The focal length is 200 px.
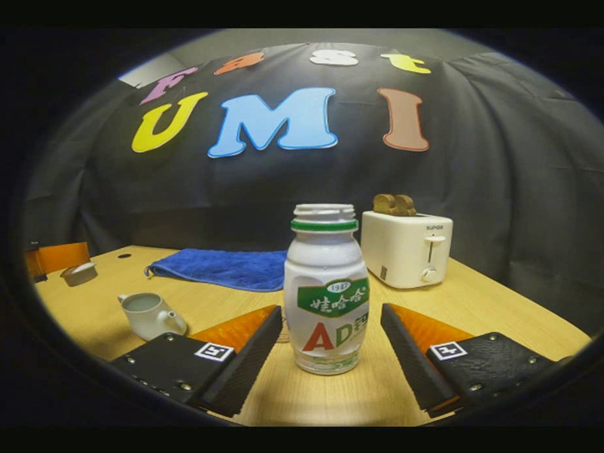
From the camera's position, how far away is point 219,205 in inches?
20.40

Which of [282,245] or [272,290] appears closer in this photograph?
[272,290]

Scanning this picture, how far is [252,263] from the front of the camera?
1.275 feet

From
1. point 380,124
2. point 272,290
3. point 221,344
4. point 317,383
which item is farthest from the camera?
point 380,124

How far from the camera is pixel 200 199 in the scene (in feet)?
1.699

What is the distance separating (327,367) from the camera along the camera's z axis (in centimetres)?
12.4

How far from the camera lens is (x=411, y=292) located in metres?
0.288

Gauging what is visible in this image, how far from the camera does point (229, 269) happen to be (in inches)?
14.28

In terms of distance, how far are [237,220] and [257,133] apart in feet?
0.923

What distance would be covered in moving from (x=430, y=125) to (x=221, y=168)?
621mm

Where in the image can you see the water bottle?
(327,299)

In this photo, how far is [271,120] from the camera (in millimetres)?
450

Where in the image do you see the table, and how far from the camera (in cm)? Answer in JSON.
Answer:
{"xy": [214, 305], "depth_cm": 25.8}

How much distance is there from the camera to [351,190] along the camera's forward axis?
0.480m

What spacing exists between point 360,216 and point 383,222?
5.73 inches

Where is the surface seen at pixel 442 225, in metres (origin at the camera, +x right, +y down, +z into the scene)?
(0.238, -0.008, 0.273)

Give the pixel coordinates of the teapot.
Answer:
(149, 314)

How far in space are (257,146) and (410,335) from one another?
531 millimetres

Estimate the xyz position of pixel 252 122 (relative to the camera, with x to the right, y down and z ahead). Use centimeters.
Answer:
(-14.4, -33.0, 45.5)
